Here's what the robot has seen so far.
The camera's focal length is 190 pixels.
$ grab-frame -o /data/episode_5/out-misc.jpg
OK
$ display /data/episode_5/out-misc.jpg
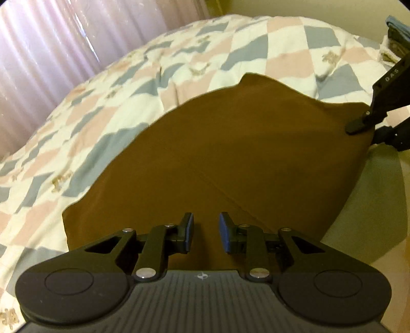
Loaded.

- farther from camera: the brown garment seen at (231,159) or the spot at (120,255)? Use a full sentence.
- Between the spot at (120,255) and the brown garment seen at (231,159), the one that lies farther from the camera is the brown garment seen at (231,159).
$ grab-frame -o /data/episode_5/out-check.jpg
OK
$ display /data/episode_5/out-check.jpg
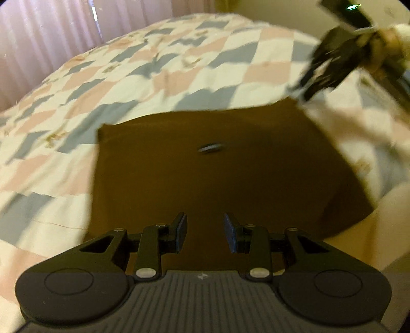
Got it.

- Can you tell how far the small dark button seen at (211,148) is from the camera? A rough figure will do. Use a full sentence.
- The small dark button seen at (211,148) is at a depth of 29cm.
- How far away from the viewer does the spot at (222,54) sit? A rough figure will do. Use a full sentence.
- From where the picture was taken, the spot at (222,54) is about 53cm away.
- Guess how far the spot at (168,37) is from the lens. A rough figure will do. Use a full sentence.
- The spot at (168,37) lies at roughly 70cm from the camera.
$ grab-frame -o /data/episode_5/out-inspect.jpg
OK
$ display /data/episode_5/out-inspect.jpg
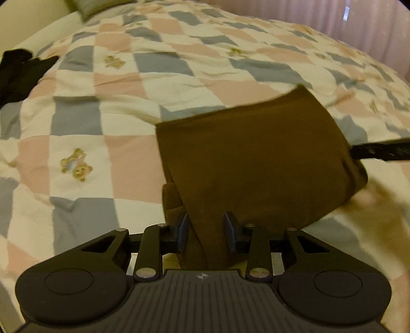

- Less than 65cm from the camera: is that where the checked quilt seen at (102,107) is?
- yes
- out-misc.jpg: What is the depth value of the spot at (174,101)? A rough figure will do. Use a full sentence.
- The distance between the lens and the spot at (174,101) is 37cm.
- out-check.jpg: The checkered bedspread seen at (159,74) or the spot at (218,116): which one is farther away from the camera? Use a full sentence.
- For the checkered bedspread seen at (159,74) versus the spot at (218,116), the deeper object is the checkered bedspread seen at (159,74).
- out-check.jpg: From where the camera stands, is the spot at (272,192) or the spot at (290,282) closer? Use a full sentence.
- From the camera's viewpoint, the closer of the spot at (272,192) and the spot at (290,282) is the spot at (290,282).
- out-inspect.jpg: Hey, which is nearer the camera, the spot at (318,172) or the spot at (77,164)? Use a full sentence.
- Out of the spot at (318,172) and the spot at (77,164), closest to the camera is the spot at (318,172).
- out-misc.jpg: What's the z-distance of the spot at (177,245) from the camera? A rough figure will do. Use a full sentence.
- In camera coordinates, the spot at (177,245) has a depth of 10cm.
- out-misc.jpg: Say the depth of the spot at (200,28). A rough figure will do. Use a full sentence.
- The estimated depth of the spot at (200,28) from the camera is 81cm.
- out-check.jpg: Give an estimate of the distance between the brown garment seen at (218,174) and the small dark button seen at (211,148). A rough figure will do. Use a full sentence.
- Between the brown garment seen at (218,174) and the small dark button seen at (211,148), the distance is 5cm.
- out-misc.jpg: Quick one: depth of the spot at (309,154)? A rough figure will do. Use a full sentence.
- In camera coordinates, the spot at (309,154) has a depth of 20cm.
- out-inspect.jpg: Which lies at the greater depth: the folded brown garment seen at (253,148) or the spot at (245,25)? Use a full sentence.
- Out of the folded brown garment seen at (253,148) and the spot at (245,25), the one further from the camera is the spot at (245,25).
